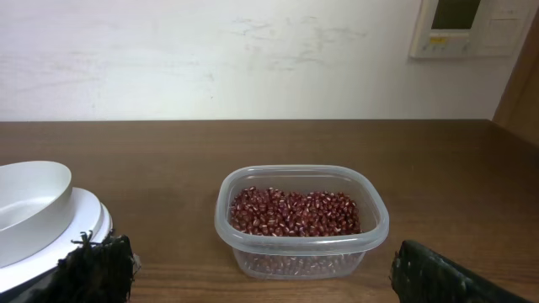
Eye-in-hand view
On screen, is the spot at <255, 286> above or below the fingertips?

Below

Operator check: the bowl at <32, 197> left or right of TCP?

Left

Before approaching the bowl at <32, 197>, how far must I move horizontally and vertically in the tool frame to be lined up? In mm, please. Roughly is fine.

266 millimeters left / 103 millimeters down

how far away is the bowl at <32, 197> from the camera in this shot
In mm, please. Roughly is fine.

305 millimeters

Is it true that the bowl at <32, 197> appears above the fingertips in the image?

Yes

